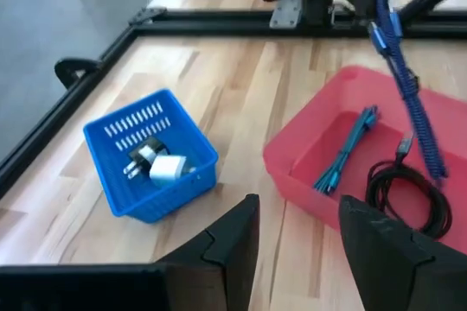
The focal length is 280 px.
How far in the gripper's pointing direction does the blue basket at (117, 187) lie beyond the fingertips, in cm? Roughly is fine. Around 18cm
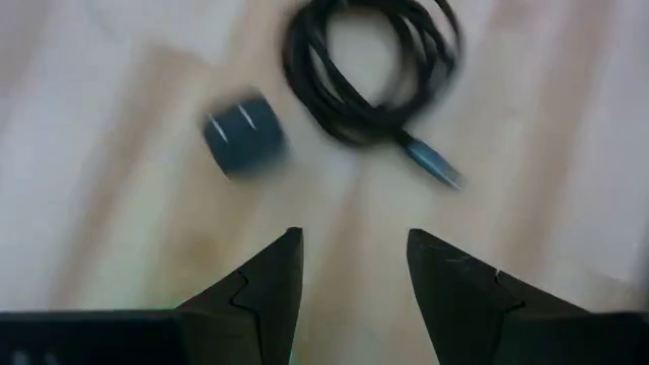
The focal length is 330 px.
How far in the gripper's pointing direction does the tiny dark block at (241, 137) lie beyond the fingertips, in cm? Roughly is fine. Around 4cm
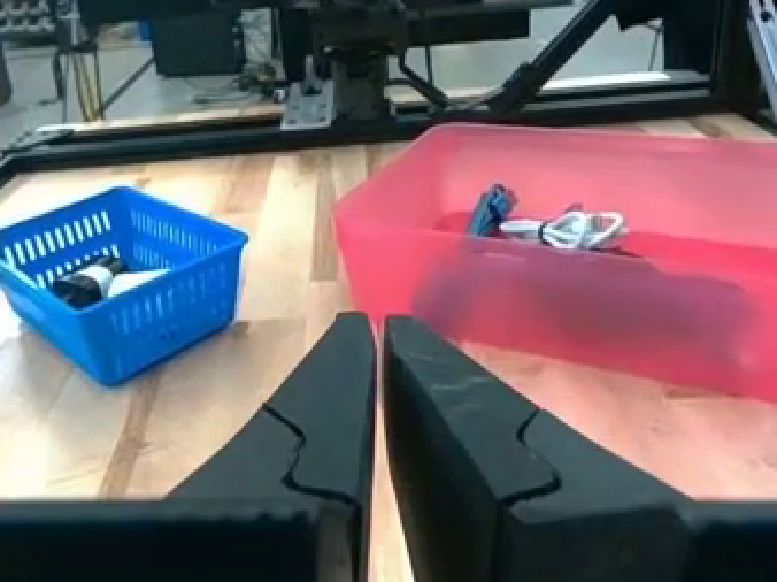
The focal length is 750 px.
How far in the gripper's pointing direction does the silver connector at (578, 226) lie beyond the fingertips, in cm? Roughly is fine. Around 37cm
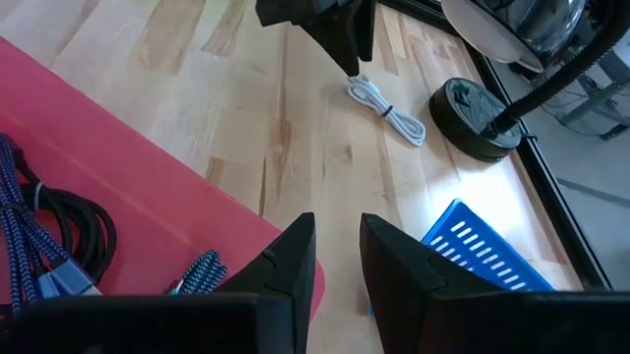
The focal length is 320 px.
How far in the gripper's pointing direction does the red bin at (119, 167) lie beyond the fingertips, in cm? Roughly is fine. Around 9cm
